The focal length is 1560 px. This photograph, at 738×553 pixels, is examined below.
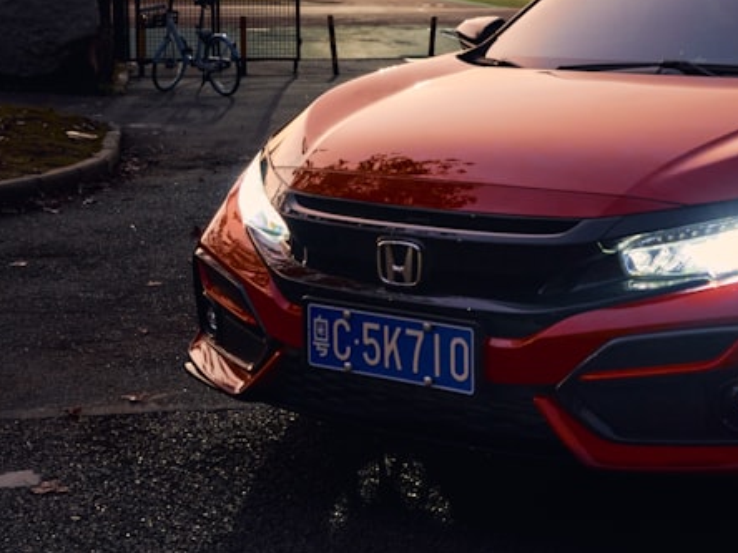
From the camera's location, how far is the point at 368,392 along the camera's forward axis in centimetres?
398

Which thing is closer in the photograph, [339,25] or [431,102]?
[431,102]

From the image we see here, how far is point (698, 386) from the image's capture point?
3642mm

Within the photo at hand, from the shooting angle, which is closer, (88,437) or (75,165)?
(88,437)

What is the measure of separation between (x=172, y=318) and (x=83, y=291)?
2.49 feet

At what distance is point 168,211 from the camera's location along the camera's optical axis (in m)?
9.63

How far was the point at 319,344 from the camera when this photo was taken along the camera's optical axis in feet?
13.3

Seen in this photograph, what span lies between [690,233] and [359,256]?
850 mm

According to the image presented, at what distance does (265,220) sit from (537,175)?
2.86 ft

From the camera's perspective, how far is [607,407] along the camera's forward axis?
12.1 feet

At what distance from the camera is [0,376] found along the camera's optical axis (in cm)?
581

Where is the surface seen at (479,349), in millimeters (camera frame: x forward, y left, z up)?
(3769, -266, -175)

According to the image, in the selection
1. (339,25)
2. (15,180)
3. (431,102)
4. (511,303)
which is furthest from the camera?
(339,25)

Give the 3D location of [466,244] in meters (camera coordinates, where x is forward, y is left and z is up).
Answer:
(3.81, -0.24, 0.08)

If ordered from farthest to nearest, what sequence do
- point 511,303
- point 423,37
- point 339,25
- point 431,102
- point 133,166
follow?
point 339,25 > point 423,37 > point 133,166 > point 431,102 > point 511,303

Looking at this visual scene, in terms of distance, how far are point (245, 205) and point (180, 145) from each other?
29.0ft

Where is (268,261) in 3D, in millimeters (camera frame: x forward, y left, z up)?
(4225, 272, 41)

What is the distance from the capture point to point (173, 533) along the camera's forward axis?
4188mm

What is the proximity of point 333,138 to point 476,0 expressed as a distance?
141 feet

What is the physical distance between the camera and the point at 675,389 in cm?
365

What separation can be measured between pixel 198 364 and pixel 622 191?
146cm

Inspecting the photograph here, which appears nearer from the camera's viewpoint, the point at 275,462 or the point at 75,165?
the point at 275,462

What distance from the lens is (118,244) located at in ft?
27.9
